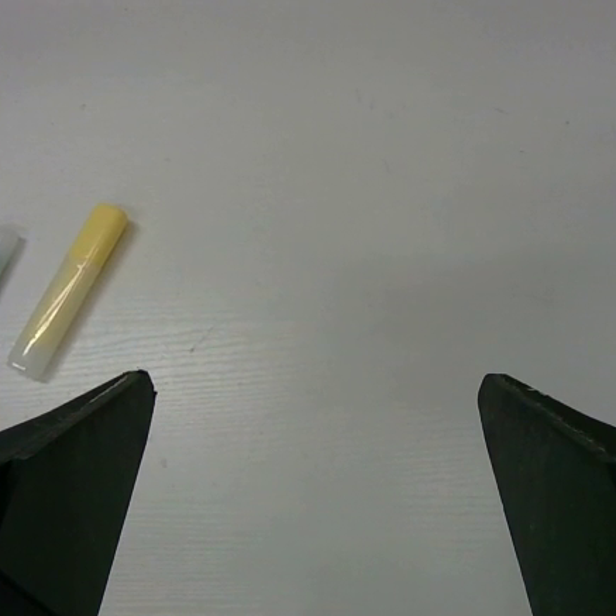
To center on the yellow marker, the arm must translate left.
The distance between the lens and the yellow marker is 0.339 meters.
